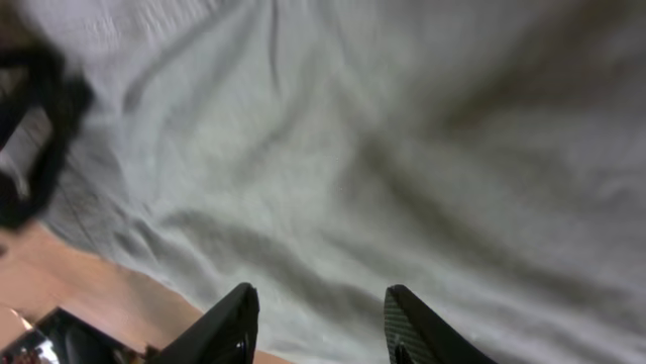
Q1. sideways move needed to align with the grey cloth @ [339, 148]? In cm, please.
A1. 0.9 centimetres to the right

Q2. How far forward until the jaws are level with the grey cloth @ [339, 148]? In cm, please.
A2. About 7.2 centimetres

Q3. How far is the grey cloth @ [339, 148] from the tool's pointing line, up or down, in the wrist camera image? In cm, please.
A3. 2.2 centimetres up

